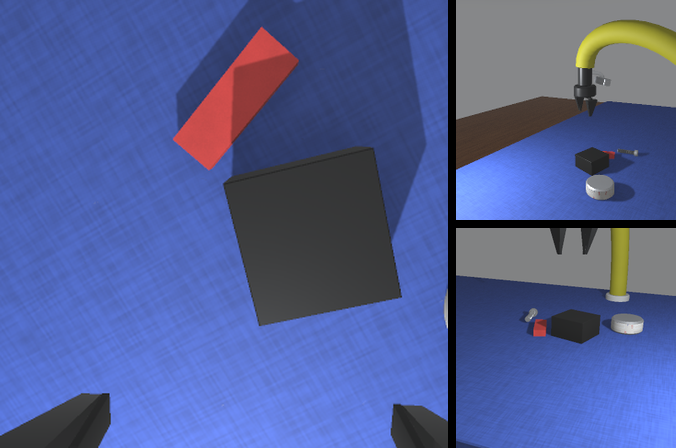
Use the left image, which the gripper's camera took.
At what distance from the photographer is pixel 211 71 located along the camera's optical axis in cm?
28.6

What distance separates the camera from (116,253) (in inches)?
12.55

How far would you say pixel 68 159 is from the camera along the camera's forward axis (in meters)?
0.309

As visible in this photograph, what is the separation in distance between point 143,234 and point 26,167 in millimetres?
96

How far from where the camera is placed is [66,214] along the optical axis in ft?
1.042

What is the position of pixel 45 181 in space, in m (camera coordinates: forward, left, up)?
(0.314, 0.128, 0.031)

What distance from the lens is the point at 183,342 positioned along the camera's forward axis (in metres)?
0.327

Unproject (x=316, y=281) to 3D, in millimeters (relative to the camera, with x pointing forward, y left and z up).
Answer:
(252, -55, -34)

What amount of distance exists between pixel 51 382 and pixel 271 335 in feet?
0.589

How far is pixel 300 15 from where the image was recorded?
27.3cm

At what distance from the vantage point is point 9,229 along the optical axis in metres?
0.325

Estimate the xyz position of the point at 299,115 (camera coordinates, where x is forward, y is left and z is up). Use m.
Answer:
(0.284, -0.051, 0.073)

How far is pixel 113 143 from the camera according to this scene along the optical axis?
0.995ft

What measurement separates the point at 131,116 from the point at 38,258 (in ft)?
0.418

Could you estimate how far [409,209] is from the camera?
0.288 metres

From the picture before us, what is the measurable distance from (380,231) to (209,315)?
142mm
